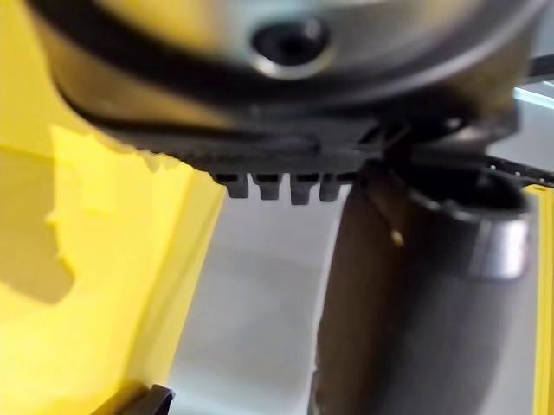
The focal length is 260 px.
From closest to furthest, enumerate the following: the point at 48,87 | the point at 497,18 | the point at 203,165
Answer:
the point at 497,18 → the point at 203,165 → the point at 48,87

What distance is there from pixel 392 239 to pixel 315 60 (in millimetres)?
33

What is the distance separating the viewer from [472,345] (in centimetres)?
4.4

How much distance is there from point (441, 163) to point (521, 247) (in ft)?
0.067

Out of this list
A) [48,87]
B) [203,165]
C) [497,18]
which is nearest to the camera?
[497,18]

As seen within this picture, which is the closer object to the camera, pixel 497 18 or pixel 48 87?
pixel 497 18

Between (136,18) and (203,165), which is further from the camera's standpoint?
(203,165)

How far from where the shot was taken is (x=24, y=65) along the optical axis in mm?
98

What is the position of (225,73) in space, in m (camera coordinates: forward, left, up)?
(0.045, 0.011, 0.026)

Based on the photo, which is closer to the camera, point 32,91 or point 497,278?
point 497,278

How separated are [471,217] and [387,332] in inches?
0.97

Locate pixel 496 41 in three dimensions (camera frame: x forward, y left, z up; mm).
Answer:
(42, -34, 30)

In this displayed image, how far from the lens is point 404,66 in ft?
0.141

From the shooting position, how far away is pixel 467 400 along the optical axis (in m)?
0.047

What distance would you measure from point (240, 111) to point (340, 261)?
40 mm

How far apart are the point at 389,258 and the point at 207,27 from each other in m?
0.049

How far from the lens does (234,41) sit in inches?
1.67

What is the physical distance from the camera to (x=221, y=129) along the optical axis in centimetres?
5.3

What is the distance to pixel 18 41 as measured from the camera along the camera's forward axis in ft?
0.305

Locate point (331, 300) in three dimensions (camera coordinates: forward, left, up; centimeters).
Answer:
(6.6, -1.1, -2.0)

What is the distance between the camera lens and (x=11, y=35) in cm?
9.0

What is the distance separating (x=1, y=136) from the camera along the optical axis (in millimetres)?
98

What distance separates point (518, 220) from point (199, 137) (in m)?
0.060
